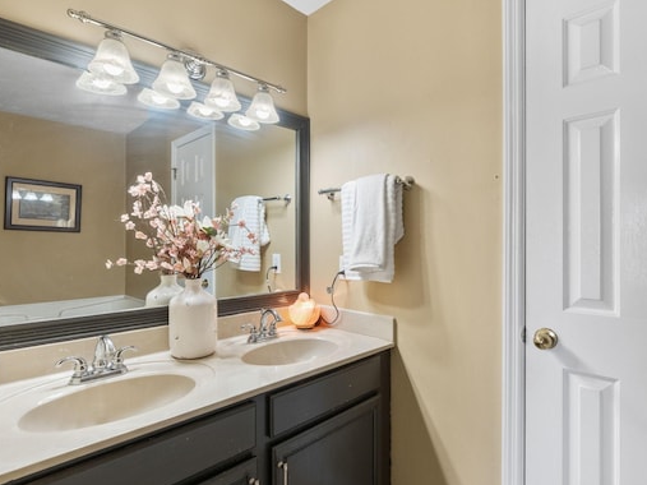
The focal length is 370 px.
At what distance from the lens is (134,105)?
4.85 feet

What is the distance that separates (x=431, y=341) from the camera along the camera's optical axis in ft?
4.80

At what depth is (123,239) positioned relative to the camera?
4.70ft

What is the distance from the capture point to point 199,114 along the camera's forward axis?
1.65 metres

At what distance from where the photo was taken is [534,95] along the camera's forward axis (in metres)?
1.18

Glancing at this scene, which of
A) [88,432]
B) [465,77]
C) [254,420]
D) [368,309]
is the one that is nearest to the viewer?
[88,432]

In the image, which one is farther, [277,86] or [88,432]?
[277,86]

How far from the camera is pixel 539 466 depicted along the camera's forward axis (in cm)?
114

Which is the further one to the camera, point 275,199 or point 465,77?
point 275,199

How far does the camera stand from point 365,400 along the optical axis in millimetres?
1483

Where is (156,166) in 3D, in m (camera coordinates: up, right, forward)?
(0.31, -0.68, 1.53)

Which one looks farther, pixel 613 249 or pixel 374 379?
pixel 374 379

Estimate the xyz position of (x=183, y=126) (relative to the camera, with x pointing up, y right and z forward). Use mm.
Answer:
(498, -605, 1623)

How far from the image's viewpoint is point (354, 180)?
173cm

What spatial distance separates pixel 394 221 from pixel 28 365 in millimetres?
1354

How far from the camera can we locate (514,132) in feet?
3.97

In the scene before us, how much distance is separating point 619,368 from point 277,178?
160 cm

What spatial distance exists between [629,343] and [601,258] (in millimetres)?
247

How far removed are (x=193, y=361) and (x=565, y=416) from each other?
1267 millimetres

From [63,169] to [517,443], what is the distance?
5.95 feet

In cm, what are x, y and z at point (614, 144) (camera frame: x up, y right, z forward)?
(28, 84, 102)

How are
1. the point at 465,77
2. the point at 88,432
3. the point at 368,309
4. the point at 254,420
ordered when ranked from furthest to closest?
the point at 368,309 → the point at 465,77 → the point at 254,420 → the point at 88,432

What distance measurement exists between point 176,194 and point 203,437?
97cm
